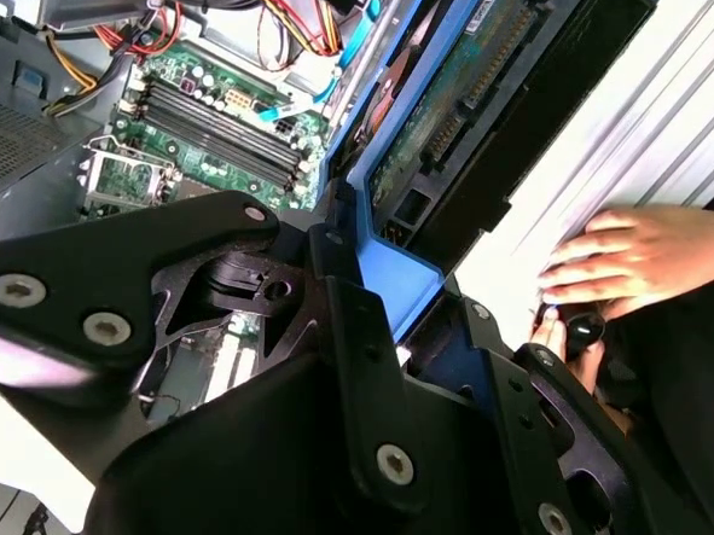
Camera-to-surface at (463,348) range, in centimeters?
11.6 centimeters
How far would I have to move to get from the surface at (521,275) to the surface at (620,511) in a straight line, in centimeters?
42.8 centimeters
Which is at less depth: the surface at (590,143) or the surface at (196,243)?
the surface at (196,243)
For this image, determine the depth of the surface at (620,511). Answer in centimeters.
9.2 centimeters
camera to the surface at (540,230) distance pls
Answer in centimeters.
47.4 centimeters
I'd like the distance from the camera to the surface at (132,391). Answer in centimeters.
6.9 centimeters
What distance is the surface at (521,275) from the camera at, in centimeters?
50.1 centimeters
